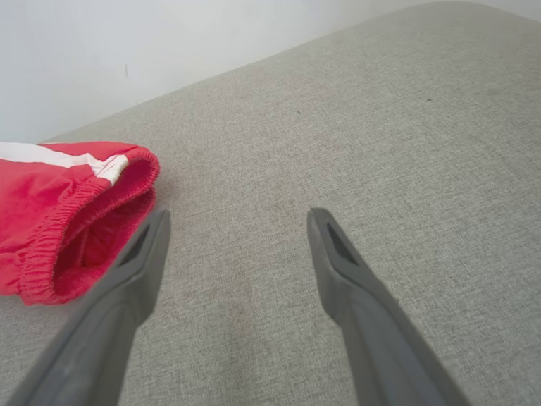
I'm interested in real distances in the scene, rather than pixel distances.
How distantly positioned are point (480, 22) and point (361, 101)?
0.524 feet

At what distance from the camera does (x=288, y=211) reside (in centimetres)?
19.4

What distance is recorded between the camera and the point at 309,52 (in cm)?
33.8

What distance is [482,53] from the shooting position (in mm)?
262

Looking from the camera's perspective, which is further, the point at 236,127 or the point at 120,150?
the point at 236,127

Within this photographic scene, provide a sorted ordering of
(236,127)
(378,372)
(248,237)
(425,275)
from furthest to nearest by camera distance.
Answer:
(236,127), (248,237), (425,275), (378,372)

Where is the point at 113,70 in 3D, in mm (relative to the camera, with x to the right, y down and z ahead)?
(-235, -198, 492)

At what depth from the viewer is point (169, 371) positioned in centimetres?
15.5

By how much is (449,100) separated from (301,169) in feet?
0.359

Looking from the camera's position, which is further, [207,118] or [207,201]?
[207,118]

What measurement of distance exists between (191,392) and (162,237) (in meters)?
0.088

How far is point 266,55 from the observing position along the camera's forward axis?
0.519 meters

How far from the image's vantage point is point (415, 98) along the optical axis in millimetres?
238

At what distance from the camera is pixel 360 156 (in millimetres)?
210

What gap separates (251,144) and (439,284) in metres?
0.146

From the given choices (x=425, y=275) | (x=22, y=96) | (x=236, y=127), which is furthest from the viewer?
(x=22, y=96)

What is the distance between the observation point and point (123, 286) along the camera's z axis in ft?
0.250

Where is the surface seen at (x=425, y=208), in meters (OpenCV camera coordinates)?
(0.077, 0.003, 0.176)

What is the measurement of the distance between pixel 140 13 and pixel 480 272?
49.5 centimetres

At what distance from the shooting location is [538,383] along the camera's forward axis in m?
0.124

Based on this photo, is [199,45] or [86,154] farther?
[199,45]

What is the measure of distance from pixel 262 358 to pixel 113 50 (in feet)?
1.596

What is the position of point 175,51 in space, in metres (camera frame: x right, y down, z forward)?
(-0.140, -0.224, 0.491)
